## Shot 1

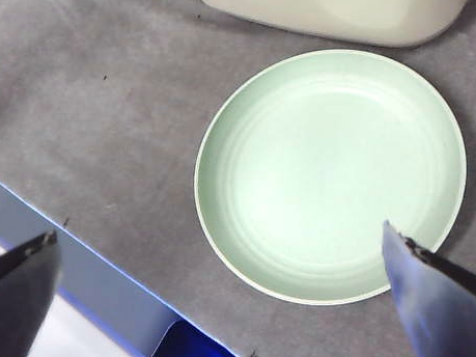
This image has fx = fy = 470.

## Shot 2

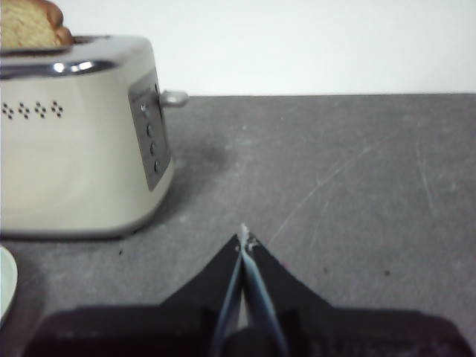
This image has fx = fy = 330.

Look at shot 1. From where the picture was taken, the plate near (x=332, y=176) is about 367 mm away.
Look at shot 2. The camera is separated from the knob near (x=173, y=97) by 355 mm.
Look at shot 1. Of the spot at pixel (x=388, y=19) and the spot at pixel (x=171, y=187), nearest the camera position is the spot at pixel (x=388, y=19).
